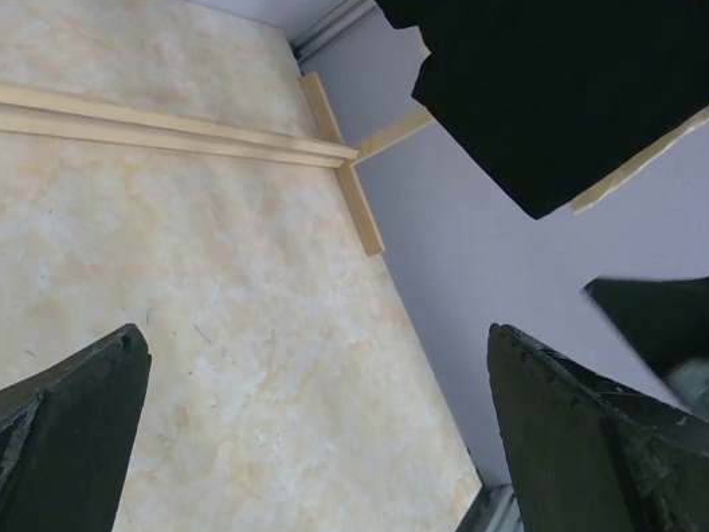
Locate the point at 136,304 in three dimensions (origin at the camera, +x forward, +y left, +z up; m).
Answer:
(0.451, 0.174, -0.030)

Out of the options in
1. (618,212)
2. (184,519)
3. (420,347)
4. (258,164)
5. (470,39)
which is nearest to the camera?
(184,519)

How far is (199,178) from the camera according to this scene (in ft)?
1.859

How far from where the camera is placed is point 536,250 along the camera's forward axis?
794 millimetres

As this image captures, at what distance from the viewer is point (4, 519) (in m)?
0.079

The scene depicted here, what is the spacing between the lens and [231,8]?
72.4cm

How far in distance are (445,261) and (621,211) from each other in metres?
0.238

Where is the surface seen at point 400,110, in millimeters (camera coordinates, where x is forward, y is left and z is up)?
(846, -66, 225)

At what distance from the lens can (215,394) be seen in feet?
1.583

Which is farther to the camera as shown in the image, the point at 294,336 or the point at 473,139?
the point at 294,336

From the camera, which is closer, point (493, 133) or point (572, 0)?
point (572, 0)

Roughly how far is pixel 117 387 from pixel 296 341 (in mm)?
474

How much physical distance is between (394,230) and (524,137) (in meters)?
0.397

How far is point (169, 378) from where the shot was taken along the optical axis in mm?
451

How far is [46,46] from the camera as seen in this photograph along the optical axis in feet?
1.543

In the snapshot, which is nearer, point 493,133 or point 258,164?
point 493,133

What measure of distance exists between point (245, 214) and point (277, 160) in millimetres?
111

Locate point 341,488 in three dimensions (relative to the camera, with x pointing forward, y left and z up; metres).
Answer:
(0.568, 0.013, -0.218)

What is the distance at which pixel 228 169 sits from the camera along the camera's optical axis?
609 mm

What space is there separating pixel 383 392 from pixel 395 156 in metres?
0.356

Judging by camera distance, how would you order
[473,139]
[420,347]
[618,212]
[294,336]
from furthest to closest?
1. [420,347]
2. [618,212]
3. [294,336]
4. [473,139]

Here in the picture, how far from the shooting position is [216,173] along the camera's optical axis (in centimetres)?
59.3
